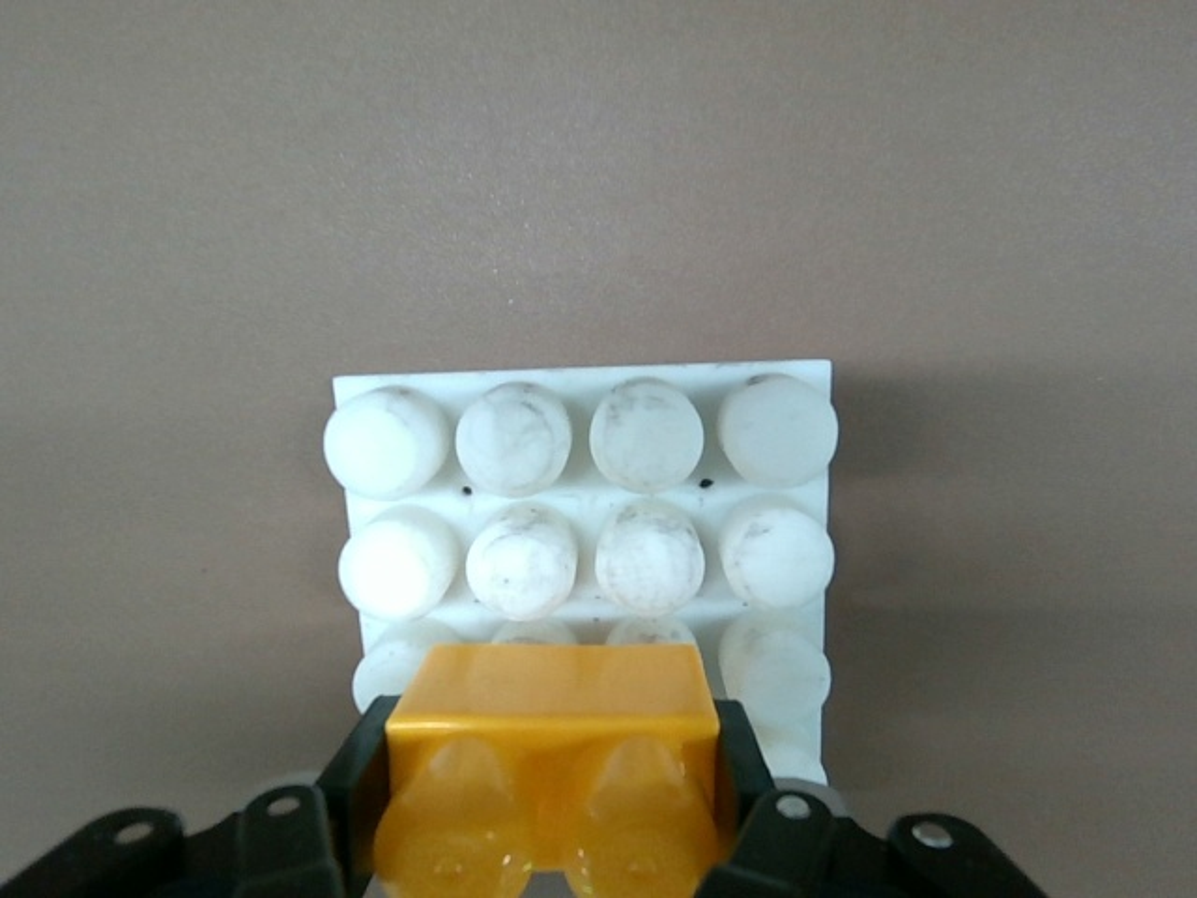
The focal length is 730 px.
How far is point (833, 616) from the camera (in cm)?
20.1
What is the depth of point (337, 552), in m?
0.201
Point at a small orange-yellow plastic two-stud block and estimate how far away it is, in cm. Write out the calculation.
Pixel: (543, 756)
Opposite edges: (391, 771), (713, 771)
Size in pixels = 713 − 391 = 322 px
Physical size ≈ 6.0 cm
Distance from the camera = focal length × physical size ÷ size in pixels = 730 × 6.0 ÷ 322 = 13.6 cm
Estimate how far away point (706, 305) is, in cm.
18.5
